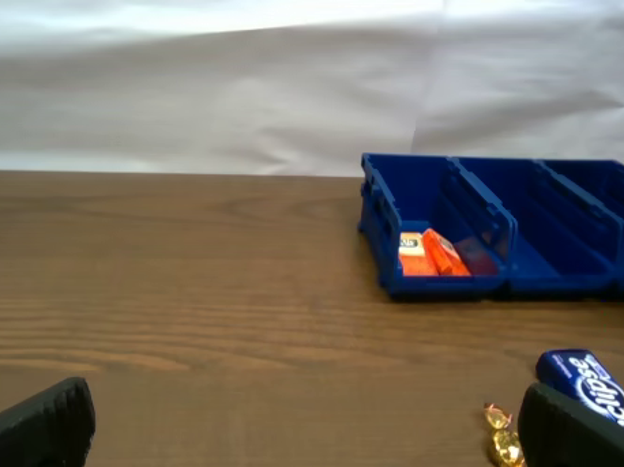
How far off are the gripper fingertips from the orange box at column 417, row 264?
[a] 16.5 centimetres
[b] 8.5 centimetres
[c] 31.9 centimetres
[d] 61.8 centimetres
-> [c] 31.9 centimetres
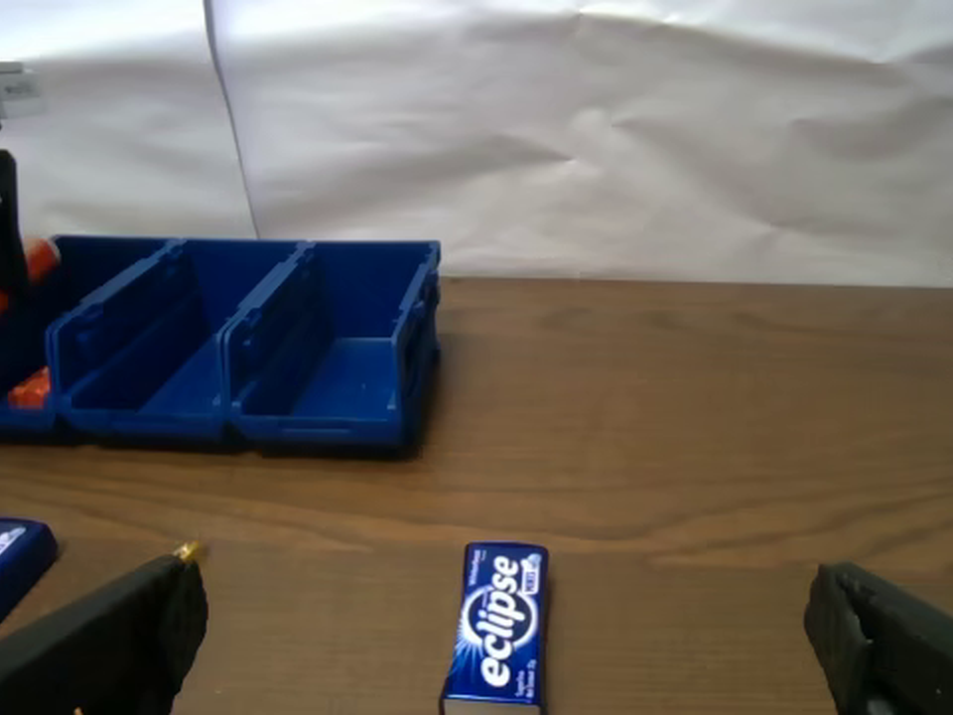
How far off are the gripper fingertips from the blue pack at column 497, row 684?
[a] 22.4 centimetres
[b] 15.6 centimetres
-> [b] 15.6 centimetres
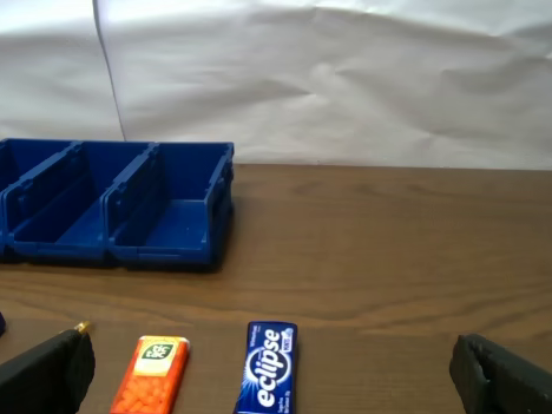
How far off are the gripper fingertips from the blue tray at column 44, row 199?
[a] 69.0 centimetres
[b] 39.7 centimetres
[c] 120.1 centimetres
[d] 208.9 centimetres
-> [b] 39.7 centimetres
